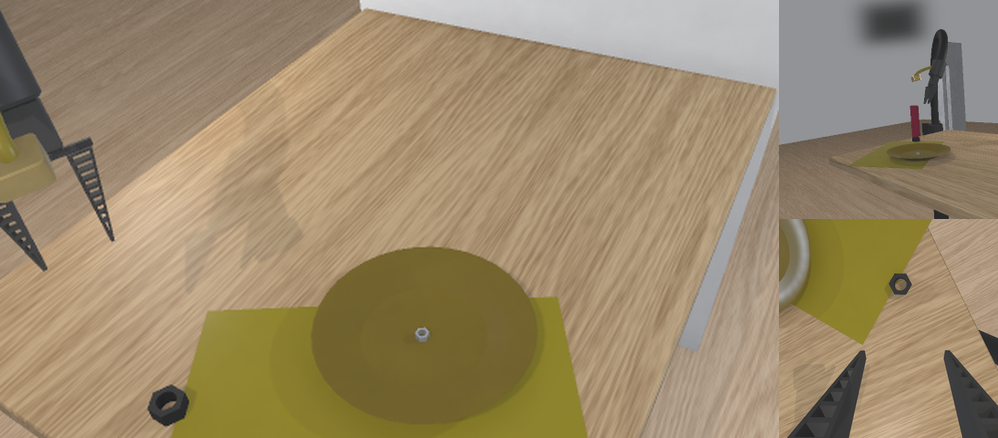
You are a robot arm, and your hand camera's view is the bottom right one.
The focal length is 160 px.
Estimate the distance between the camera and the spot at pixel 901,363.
29.4 cm

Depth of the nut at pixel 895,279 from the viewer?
25.2 cm

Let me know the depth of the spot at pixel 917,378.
29.4 cm

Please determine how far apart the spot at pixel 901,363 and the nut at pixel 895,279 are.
14.9 cm

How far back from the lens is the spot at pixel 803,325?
30.8 cm

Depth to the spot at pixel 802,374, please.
32.7 cm

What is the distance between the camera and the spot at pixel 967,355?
27.3 cm

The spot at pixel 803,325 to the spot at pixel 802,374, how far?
9.9 cm

